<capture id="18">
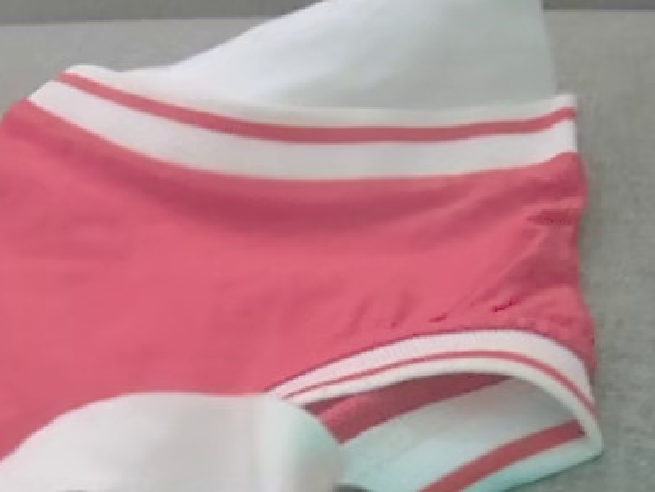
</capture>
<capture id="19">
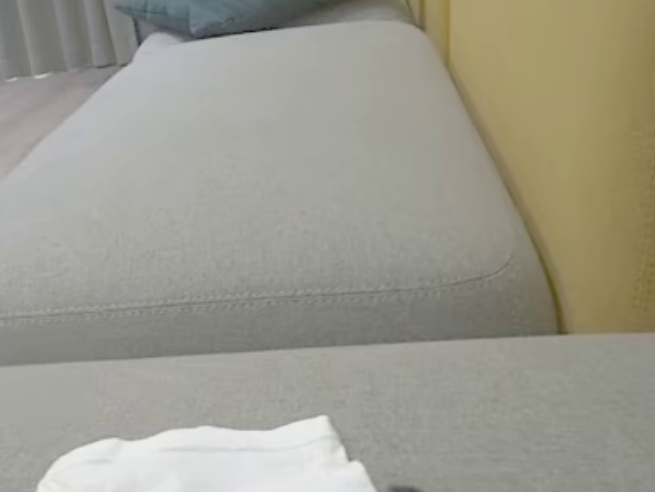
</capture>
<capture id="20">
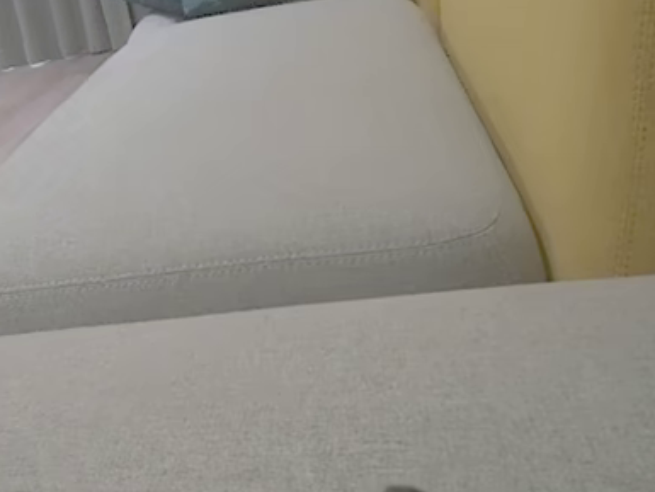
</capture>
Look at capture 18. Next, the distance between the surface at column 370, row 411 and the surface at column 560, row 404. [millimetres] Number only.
36

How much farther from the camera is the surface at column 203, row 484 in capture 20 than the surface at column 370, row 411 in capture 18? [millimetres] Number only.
172

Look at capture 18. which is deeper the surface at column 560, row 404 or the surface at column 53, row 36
surface at column 53, row 36

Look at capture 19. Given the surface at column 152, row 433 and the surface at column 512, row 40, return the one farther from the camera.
surface at column 512, row 40

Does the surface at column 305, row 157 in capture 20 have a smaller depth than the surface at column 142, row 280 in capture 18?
No

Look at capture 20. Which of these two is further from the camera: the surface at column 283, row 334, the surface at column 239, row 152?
surface at column 239, row 152

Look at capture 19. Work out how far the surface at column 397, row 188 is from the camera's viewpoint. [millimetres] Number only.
756

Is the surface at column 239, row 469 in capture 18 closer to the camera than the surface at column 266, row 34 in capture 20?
Yes

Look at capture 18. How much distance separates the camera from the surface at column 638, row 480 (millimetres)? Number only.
149

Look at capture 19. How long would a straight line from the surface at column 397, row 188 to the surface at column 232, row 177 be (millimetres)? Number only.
149

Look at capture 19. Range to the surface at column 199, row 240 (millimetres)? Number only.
688

